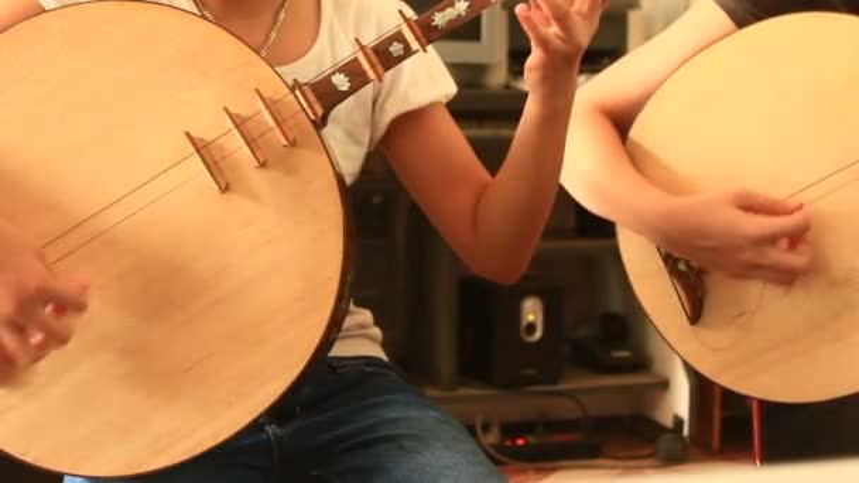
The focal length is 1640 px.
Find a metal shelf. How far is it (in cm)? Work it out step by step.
Location: (565, 384)
Edges: (424, 393), (667, 379)
Apparent size = √((667 − 424)² + (393 − 379)²) = 243 px
Actual size ≈ 48.5 cm
Distance = focal length × actual size ÷ apparent size = 1640 × 48.5 ÷ 243 = 327.3 cm
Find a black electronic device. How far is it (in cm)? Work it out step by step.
Location: (510, 332)
Edges: (459, 287), (560, 374)
Apparent size = √((560 − 459)² + (374 − 287)²) = 133 px
Actual size ≈ 25.8 cm
Distance = focal length × actual size ÷ apparent size = 1640 × 25.8 ÷ 133 = 318.1 cm
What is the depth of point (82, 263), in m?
1.78
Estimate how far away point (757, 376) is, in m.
1.99
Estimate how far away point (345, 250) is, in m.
1.77
